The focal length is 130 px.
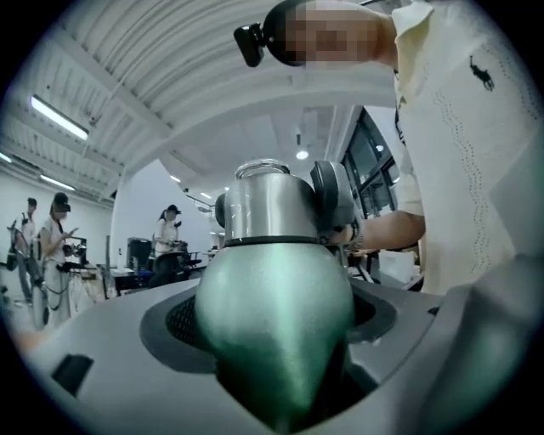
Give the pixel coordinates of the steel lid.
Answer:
[268,204]

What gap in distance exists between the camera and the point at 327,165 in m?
0.074
